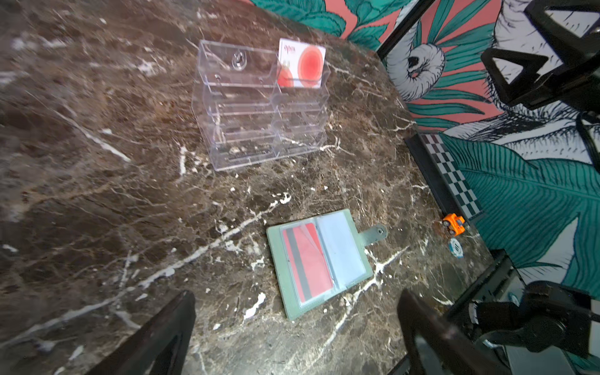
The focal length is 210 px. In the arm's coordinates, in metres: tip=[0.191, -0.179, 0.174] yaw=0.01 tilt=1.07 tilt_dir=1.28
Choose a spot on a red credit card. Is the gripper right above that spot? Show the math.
Red credit card: pixel (313, 282)
Spot straight below the gripper: (216, 308)
Error right in the image ≈ 0.116 m
Error up in the image ≈ 0.028 m
Image right, in the arm's axes = (cos(yaw), sin(yaw)) = (cos(0.01), sin(0.01)) = (1.000, 0.010)
Image up, in the arm's axes = (-sin(yaw), cos(yaw)) = (-0.010, 1.000)
Move = error right · image right + error up · image up = 0.116 · (1.000, 0.010) + 0.028 · (-0.010, 1.000) = (0.116, 0.029) m
Target = tip + move = (0.191, -0.179) + (0.116, 0.029) = (0.307, -0.150) m
Length of the move = √(0.116² + 0.029²) = 0.120 m
Lined up (within 0.02 m)? 0.120 ≥ 0.02, so no
